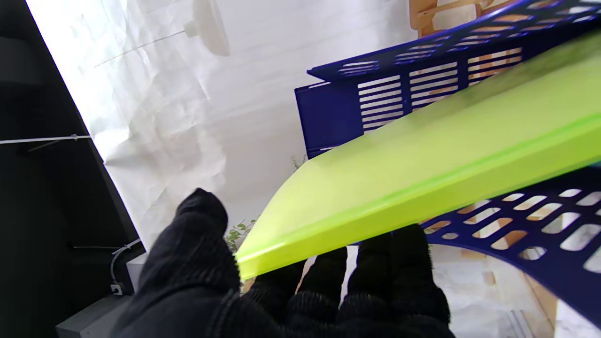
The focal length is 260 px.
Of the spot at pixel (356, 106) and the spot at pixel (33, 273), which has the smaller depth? The spot at pixel (356, 106).
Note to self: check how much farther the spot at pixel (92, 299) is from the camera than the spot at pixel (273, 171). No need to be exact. Just about 147 centimetres.
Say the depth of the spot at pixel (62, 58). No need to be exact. It's 69 centimetres away.
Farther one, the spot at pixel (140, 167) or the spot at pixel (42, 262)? Farther: the spot at pixel (42, 262)
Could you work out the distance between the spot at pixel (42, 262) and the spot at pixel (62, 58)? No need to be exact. My estimate is 238 centimetres.
